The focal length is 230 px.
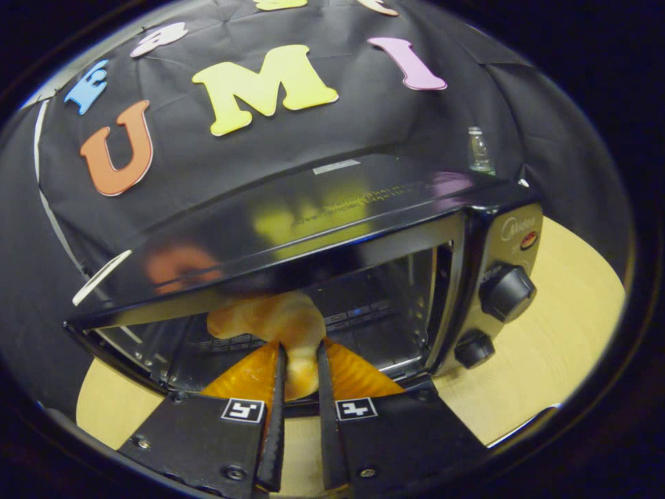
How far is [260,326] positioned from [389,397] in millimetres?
102

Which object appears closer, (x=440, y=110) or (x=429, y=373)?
(x=429, y=373)

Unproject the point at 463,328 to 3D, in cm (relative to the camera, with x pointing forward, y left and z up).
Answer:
(12.5, -9.4, -6.0)

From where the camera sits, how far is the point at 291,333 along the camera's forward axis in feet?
0.429

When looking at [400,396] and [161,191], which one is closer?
[400,396]

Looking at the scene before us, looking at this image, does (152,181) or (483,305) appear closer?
(483,305)

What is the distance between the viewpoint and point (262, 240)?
0.363 ft

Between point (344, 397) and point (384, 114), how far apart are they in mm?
666

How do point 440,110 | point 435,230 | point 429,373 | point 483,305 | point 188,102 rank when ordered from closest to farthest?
point 435,230
point 483,305
point 429,373
point 188,102
point 440,110

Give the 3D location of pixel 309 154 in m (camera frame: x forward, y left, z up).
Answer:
(0.520, 0.049, 0.277)

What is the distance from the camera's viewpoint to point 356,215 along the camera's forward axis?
107 millimetres

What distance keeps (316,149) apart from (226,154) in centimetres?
23.5

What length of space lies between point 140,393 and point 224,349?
0.679 ft

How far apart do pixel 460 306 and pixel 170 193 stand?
67.1 cm

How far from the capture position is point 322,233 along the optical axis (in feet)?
0.324

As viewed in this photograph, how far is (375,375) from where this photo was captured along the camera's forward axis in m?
0.094

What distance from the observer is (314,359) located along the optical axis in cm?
12.2

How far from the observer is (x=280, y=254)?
0.298 ft

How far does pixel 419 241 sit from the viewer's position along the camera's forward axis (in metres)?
0.091

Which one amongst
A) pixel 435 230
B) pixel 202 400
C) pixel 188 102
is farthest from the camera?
pixel 188 102

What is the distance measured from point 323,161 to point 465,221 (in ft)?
1.690

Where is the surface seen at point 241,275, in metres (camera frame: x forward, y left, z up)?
(0.084, 0.037, -0.012)

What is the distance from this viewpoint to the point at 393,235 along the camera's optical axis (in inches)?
3.43
